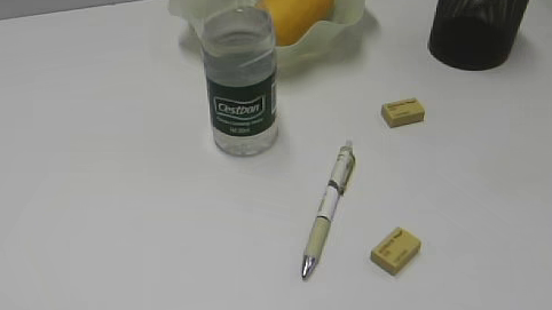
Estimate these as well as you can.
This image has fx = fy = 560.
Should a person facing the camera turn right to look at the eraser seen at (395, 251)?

no

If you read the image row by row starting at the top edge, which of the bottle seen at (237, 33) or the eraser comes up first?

the bottle

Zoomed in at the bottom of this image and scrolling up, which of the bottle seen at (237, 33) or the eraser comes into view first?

the eraser

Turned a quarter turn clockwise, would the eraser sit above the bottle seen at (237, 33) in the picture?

no

